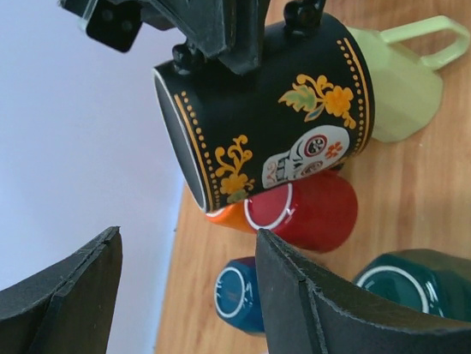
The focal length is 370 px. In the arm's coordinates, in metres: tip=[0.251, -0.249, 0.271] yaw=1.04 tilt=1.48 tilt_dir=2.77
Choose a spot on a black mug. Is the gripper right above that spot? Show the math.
Black mug: pixel (269, 125)
Where the gripper would land: (404, 283)
Error right in the image ≈ 0.004 m
Error up in the image ≈ 0.073 m
Image right, in the arm's axes = (cos(yaw), sin(yaw)) = (cos(1.04), sin(1.04)) = (0.506, 0.862)
Image up, in the arm's axes = (-sin(yaw), cos(yaw)) = (-0.862, 0.506)
Move = error right × image right + error up × image up = 0.004 × (0.506, 0.862) + 0.073 × (-0.862, 0.506) = (-0.061, 0.040) m
New position = tip + move = (0.251, -0.249) + (-0.061, 0.040) = (0.190, -0.209) m
Distance to move = √((-0.061)² + 0.040²) = 0.073 m
Lined up (within 0.02 m)? 0.073 ≥ 0.02, so no
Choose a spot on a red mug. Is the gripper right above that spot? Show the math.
Red mug: pixel (307, 210)
Where the gripper would land: (404, 283)
Error right in the image ≈ -0.096 m
Error up in the image ≈ 0.097 m
Image right, in the arm's axes = (cos(yaw), sin(yaw)) = (cos(1.04), sin(1.04)) = (0.506, 0.862)
Image up, in the arm's axes = (-sin(yaw), cos(yaw)) = (-0.862, 0.506)
Move = error right × image right + error up × image up = -0.096 × (0.506, 0.862) + 0.097 × (-0.862, 0.506) = (-0.132, -0.034) m
New position = tip + move = (0.251, -0.249) + (-0.132, -0.034) = (0.119, -0.283) m
Distance to move = √((-0.132)² + (-0.034)²) = 0.136 m
Lined up (within 0.02 m)? 0.136 ≥ 0.02, so no
